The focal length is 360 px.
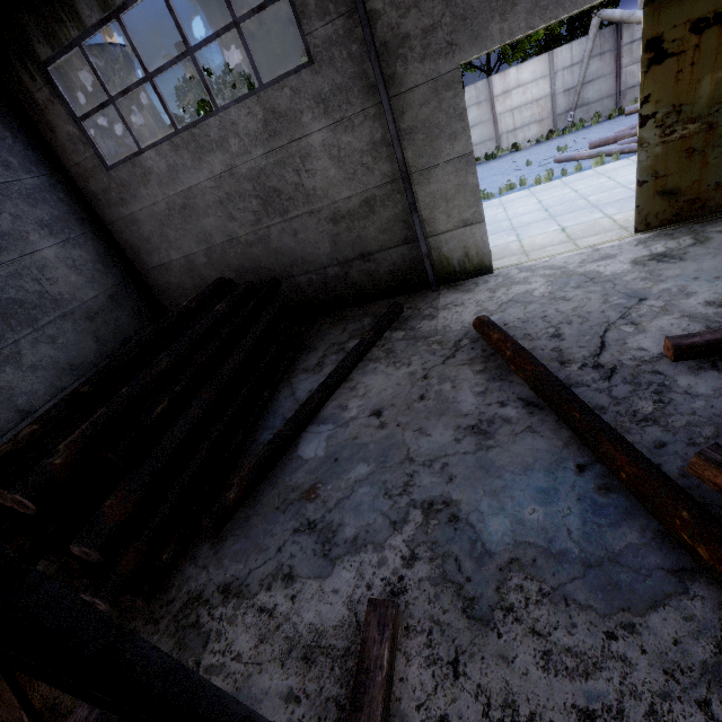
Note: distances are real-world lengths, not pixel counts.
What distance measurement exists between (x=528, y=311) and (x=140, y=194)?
9.15 meters

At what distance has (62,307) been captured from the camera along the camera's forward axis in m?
8.26

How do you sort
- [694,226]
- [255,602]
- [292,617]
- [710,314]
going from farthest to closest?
[694,226] > [710,314] > [255,602] > [292,617]

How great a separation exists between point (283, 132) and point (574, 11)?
207 inches

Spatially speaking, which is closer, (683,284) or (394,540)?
(394,540)

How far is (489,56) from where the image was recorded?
21391 millimetres

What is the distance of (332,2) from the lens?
605 cm

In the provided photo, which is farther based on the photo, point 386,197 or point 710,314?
point 386,197

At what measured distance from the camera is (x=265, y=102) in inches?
278

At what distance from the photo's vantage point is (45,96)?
7824mm

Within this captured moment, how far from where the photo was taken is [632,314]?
5.38m

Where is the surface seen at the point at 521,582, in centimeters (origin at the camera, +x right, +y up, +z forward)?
(136, -188, 306)

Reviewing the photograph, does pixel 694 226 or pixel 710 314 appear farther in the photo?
pixel 694 226

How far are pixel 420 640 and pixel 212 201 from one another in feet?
29.7

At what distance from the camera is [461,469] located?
13.7 ft

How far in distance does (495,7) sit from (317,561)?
27.4 feet

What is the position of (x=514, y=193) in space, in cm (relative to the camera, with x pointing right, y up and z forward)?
(561, 611, 1316)

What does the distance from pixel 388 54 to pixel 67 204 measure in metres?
8.13

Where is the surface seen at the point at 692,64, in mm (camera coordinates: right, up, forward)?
(5310, 4749, 5789)

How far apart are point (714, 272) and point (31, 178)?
525 inches

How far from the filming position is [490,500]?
376 centimetres

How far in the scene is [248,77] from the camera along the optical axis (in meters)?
25.8

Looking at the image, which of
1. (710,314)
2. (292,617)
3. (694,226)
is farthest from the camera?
(694,226)
